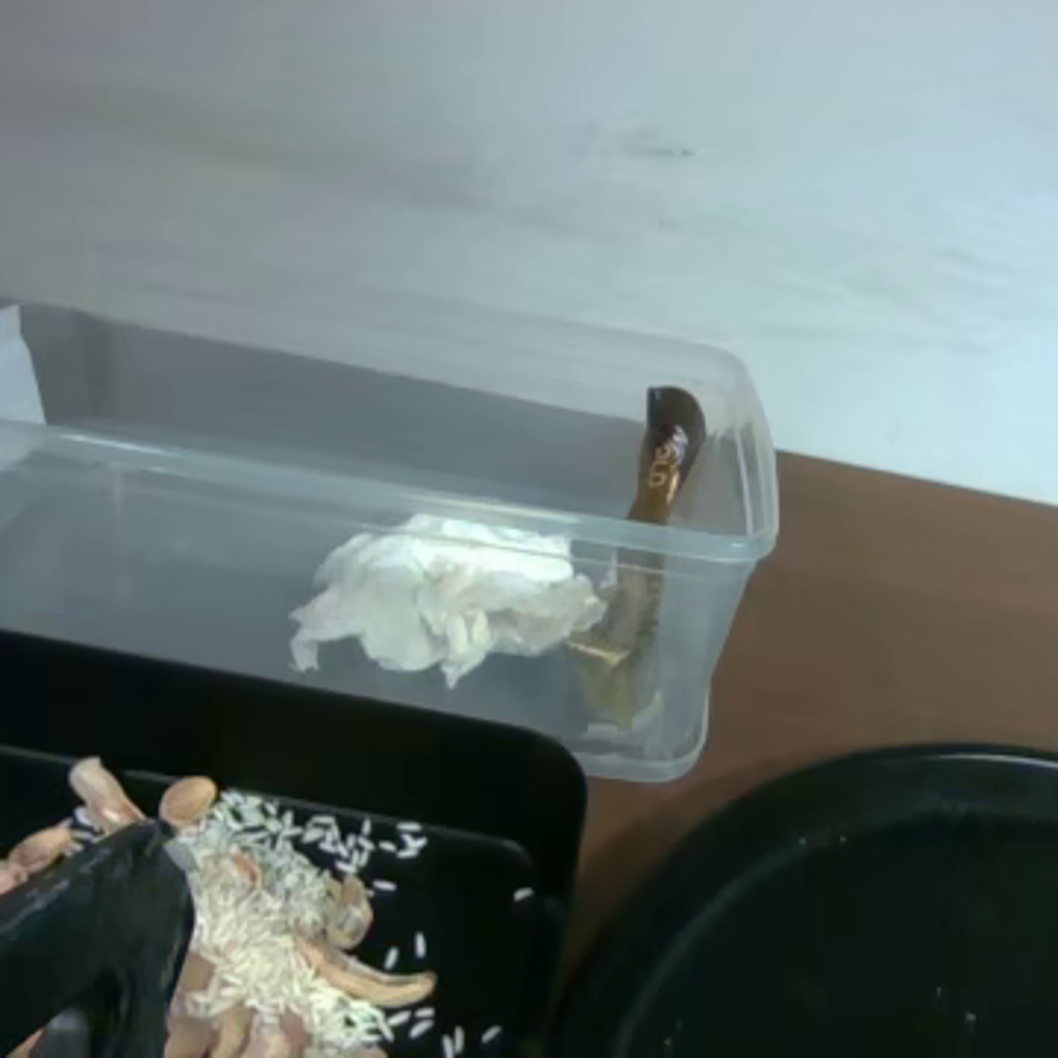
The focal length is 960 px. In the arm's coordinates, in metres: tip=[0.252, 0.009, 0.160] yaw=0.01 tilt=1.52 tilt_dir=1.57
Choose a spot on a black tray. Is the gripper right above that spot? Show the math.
Black tray: at (1, 703)
Where the gripper would land: below the picture
Error right in the picture ≈ -0.180 m
Error up in the picture ≈ 0.165 m
Picture right, in the arm's axes = (cos(yaw), sin(yaw)) = (cos(0.01), sin(0.01)) = (1.000, 0.010)
Picture up, in the arm's axes = (-sin(yaw), cos(yaw)) = (-0.010, 1.000)
Move = error right * picture right + error up * picture up = -0.180 * (1.000, 0.010) + 0.165 * (-0.010, 1.000) = (-0.182, 0.163) m
Goal = tip + move = (0.252, 0.009) + (-0.182, 0.163) = (0.070, 0.172) m
Length of the move = sqrt((-0.182)^2 + 0.163^2) = 0.244 m
Lined up (within 0.02 m)? 0.244 >= 0.02, so no
